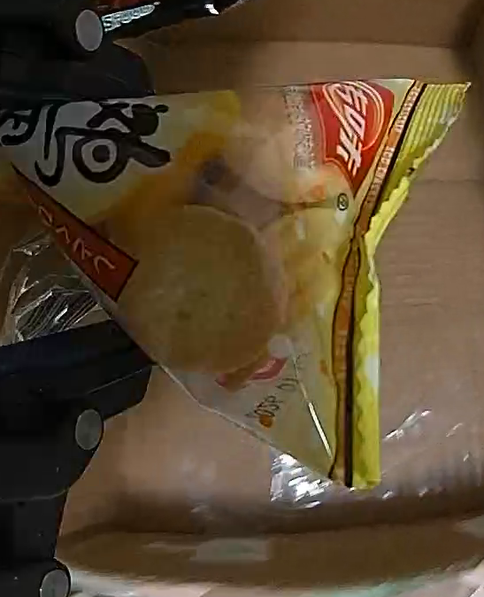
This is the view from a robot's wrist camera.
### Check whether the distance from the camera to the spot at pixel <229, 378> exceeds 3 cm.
Yes.

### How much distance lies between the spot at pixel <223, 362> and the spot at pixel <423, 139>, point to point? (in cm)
Approximately 5.2 cm.

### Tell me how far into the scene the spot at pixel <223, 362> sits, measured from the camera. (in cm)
Approximately 7.9 cm.

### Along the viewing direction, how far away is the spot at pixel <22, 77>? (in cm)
Approximately 6.4 cm.

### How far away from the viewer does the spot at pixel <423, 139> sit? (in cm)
Approximately 9.0 cm.

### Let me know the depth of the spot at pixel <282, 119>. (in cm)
Approximately 7.6 cm.

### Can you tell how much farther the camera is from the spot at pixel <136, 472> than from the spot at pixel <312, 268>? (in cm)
Approximately 19.6 cm.

